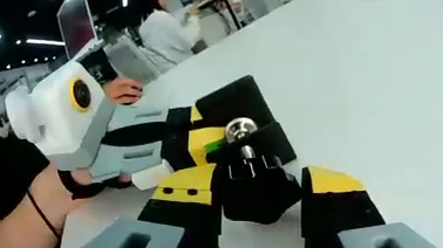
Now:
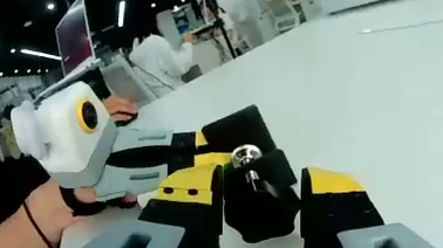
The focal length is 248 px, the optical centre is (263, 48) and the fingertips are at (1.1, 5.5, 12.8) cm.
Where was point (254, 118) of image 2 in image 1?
[250, 89]
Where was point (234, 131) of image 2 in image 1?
[229, 103]
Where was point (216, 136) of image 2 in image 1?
[210, 109]
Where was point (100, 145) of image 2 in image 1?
[94, 124]
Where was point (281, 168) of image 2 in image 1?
[278, 142]
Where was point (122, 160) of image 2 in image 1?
[117, 139]
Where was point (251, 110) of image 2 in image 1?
[246, 80]
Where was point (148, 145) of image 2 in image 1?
[143, 122]
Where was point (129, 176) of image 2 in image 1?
[123, 154]
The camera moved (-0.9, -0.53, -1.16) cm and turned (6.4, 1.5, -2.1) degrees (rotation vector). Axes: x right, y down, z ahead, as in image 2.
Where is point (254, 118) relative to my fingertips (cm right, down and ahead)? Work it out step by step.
Match in image 1: (250, 89)
Lens distortion: small
Without the rotation = (250, 89) rotated by (-6.4, -1.5, 2.1) degrees = (241, 118)
Disparity in x = 241 - 254 = -13 px
Pixels from centre = 241 - 263 = -22 px
Depth = (focal length * move right - pixels from centre * move ahead) / disparity = (248 * (-0.9) - (-22) * (-1.16)) / (-13) = (-223.2 - 25.52) / (-13) = -248.72 / (-13) = 19.1 cm
Right of the camera ~ -0.7 cm
Down from the camera ~ 5.6 cm
Offset = (right, down, depth) - fingertips = (-0.7, 5.6, 19.1) - (1.1, 5.5, 12.8) = (-1.8, 0.1, 6.3) cm
Is that point where the fingertips would close? no
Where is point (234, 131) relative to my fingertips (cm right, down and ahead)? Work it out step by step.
Match in image 1: (229, 103)
Lens distortion: small
Without the rotation = (229, 103) rotated by (-6.4, -1.5, 2.1) degrees = (219, 132)
Disparity in x = 219 - 234 = -15 px
Pixels from centre = 219 - 263 = -44 px
Depth = (focal length * move right - pixels from centre * move ahead) / disparity = (248 * (-0.9) - (-44) * (-1.16)) / (-15) = (-223.2 - 51.04) / (-15) = -274.24 / (-15) = 18.3 cm
Right of the camera ~ -2.2 cm
Down from the camera ~ 6.4 cm
Offset = (right, down, depth) - fingertips = (-2.2, 6.4, 18.3) - (1.1, 5.5, 12.8) = (-3.3, 0.9, 5.5) cm
Is that point where the fingertips would close? no
